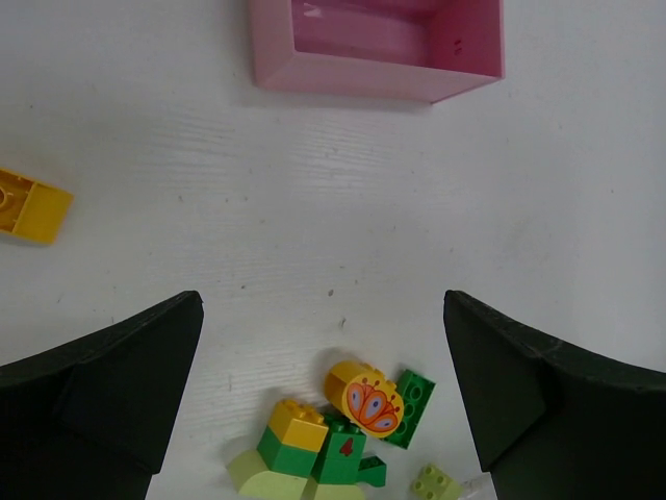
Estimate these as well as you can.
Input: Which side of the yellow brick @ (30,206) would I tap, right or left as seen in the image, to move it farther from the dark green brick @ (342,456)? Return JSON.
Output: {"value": "right"}
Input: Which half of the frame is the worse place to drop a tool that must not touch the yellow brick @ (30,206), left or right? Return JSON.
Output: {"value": "left"}
